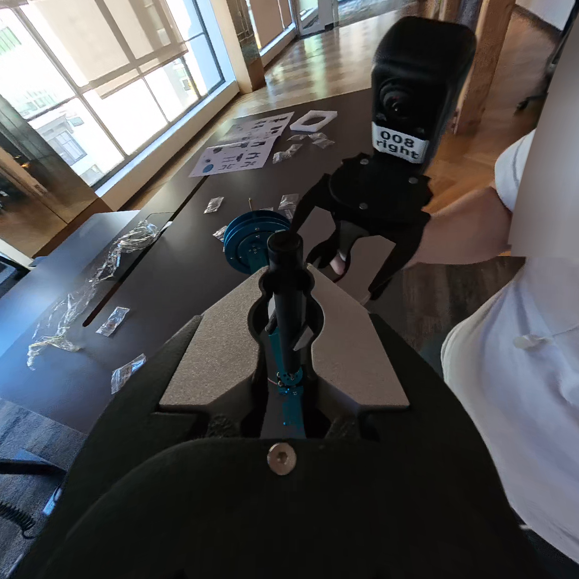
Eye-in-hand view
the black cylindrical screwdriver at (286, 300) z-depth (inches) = 5.2
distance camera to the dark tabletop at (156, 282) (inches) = 20.6
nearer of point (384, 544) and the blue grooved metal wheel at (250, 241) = point (384, 544)
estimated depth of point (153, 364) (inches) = 3.0
